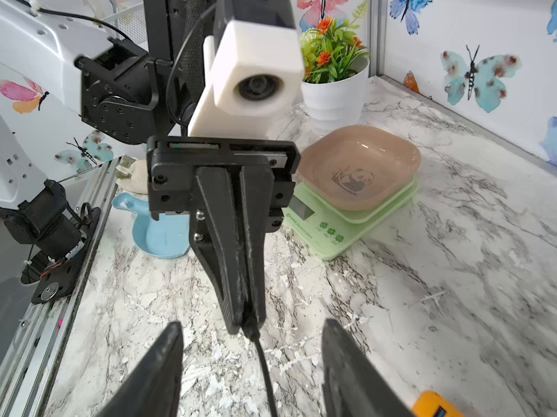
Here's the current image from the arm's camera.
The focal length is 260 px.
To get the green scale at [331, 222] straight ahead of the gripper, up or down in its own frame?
down
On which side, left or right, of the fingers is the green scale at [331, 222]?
right
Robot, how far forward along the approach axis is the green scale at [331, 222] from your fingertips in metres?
0.245 m
